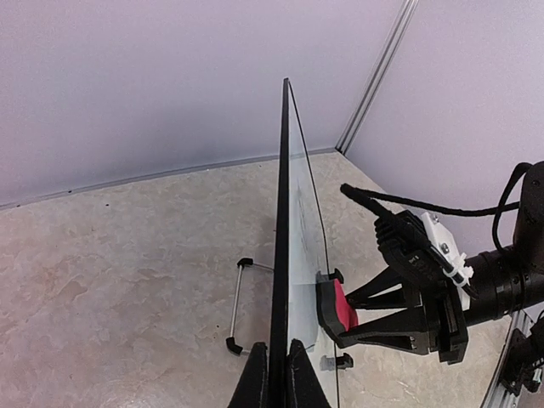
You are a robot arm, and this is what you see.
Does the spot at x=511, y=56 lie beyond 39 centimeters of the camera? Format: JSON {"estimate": true}
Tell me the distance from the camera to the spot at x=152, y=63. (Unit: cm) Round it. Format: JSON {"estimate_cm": 43}
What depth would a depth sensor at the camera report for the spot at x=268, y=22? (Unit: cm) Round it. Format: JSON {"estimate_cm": 50}
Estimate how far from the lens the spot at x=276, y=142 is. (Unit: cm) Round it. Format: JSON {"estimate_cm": 76}
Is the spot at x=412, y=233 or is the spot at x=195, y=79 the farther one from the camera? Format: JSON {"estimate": "spot at x=195, y=79"}
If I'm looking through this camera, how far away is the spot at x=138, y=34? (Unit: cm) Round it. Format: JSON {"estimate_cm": 38}
